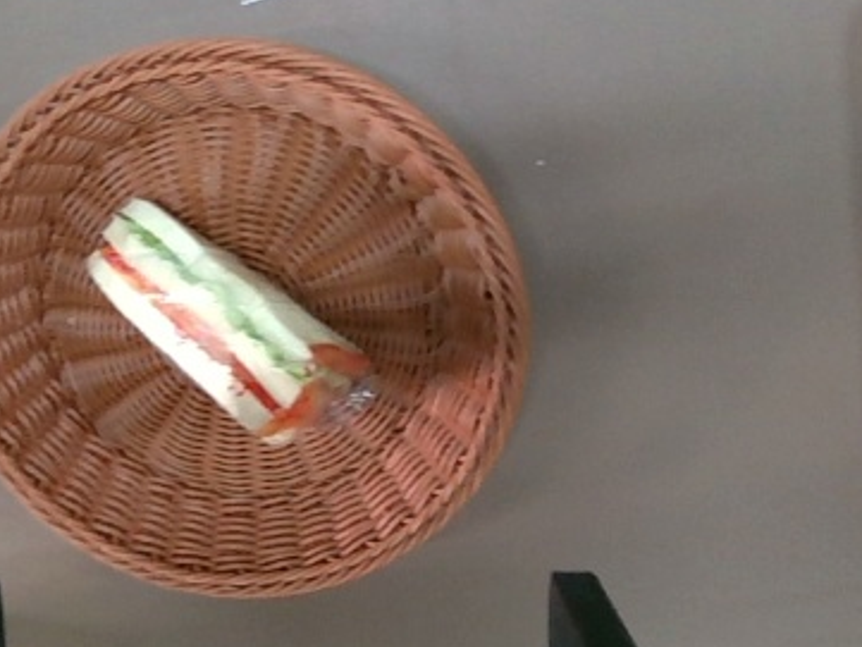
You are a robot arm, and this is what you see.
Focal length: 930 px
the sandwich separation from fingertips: 11 inches.
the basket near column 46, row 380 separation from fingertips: 15 inches.
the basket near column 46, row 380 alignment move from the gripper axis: 6 inches to the left / 3 inches down.
